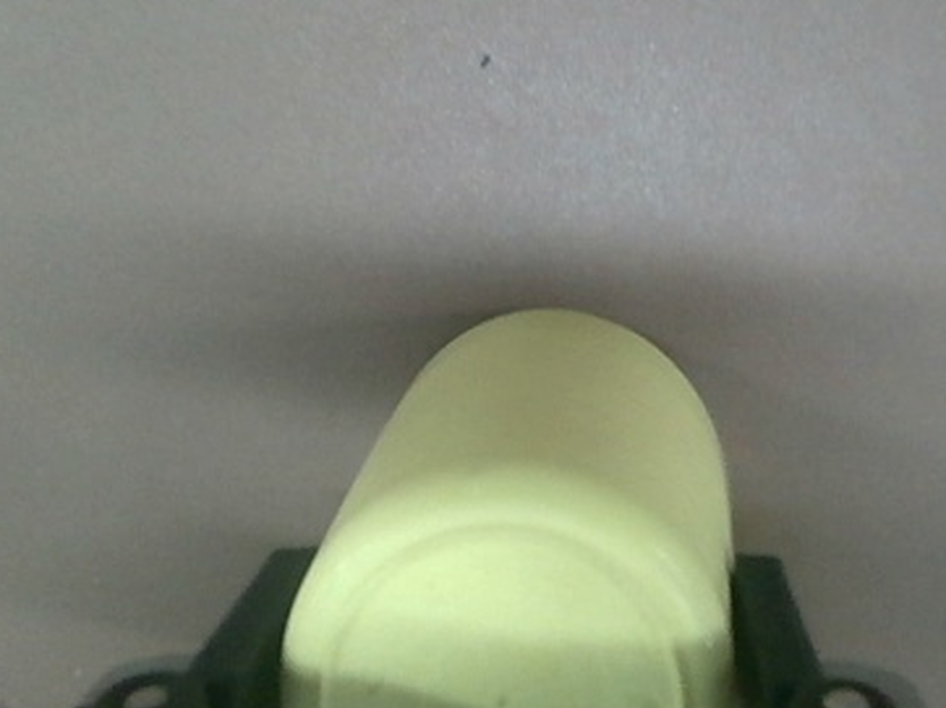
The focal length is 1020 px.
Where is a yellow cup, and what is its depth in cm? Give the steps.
Position in the image: (508, 649)
Opposite edges: (304, 585), (725, 585)
Apparent size = 725 - 304 = 421 px
Physical size ~ 5.3 cm
Depth = focal length * physical size / apparent size = 1020 * 5.3 / 421 = 12.8 cm
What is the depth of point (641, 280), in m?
0.201
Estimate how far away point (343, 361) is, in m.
0.202
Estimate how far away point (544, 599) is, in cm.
12.1
